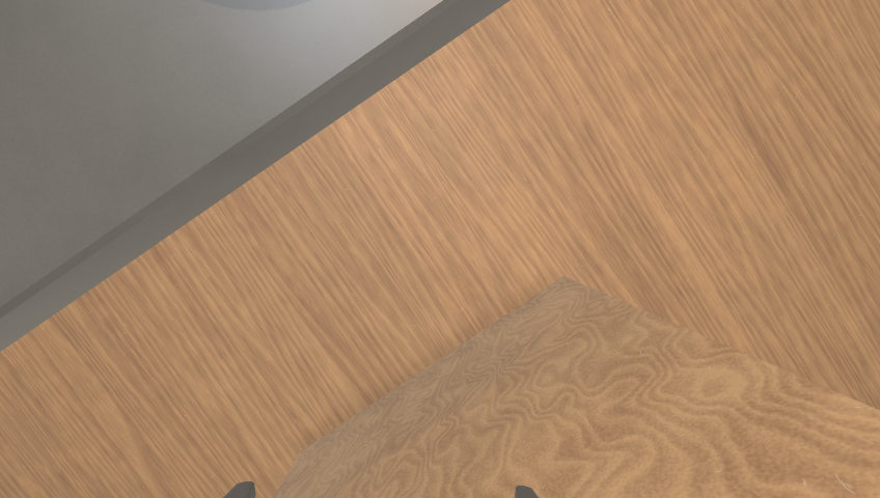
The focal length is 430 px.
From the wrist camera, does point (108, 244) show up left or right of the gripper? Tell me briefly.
Left.
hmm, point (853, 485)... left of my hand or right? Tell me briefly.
It's right for point (853, 485).
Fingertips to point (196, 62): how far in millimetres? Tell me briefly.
Approximately 132 mm.
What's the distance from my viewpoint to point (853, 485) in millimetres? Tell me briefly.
It's about 226 mm away.
